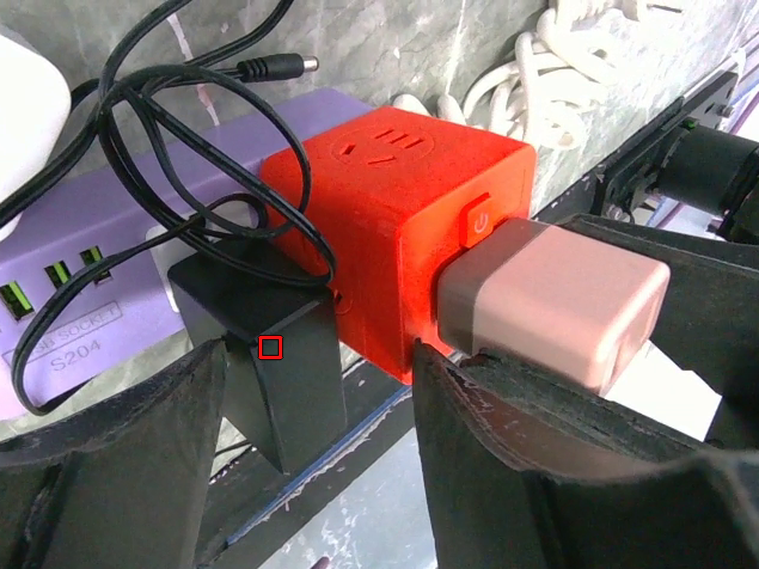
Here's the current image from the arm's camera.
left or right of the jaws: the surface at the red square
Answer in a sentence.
In this image, the surface at the red square sits on the gripper's left.

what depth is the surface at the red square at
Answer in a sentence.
In this image, the depth of the surface at the red square is roughly 5.3 inches.

